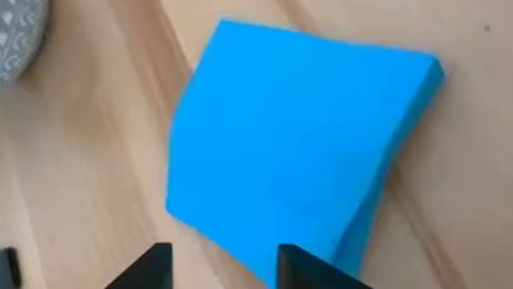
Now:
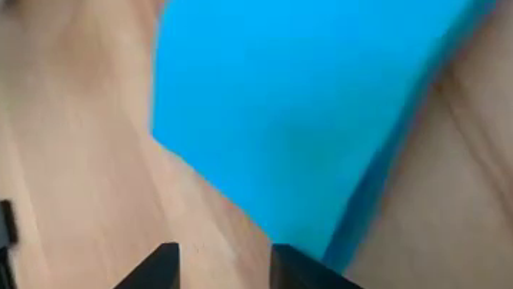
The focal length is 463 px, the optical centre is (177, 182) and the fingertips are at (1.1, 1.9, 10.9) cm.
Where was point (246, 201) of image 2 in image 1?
[243, 252]
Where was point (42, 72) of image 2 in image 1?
[52, 135]
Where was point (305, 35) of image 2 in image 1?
[292, 127]
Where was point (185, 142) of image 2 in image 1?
[194, 210]
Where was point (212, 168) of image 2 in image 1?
[215, 226]
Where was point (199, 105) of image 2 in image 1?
[204, 175]
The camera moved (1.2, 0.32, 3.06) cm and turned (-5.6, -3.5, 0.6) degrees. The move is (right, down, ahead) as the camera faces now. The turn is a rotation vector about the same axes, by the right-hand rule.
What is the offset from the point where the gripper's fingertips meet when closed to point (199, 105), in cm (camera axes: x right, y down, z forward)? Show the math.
Same point in image 1: (204, 175)
Lens distortion: small
Corrected for the turn = (204, 175) rotated by (5.6, 3.5, -0.6) degrees = (232, 129)
Disparity in x = 232 − 199 = 33 px
Pixels from centre = 232 − 177 = 55 px
Depth = (focal length × move right − pixels from centre × move ahead) ÷ disparity = (463 × 1.2 − 55 × 3.06) ÷ 33 = (555.6 − 168.3) ÷ 33 = 387.3 ÷ 33 = 11.7 cm
Right of the camera = (x − centre x) × depth ÷ focal length = (199 − 177) × 11.7 ÷ 463 = 0.6 cm
Down from the camera = (y − centre y) × depth ÷ focal length = (105 − 182) × 11.7 ÷ 463 = -1.9 cm
Offset = (right, down, depth) − fingertips = (0.6, -1.9, 11.7) − (1.1, 1.9, 10.9) = (-0.5, -3.8, 0.8) cm
Would closing now pinch that exact spot? no
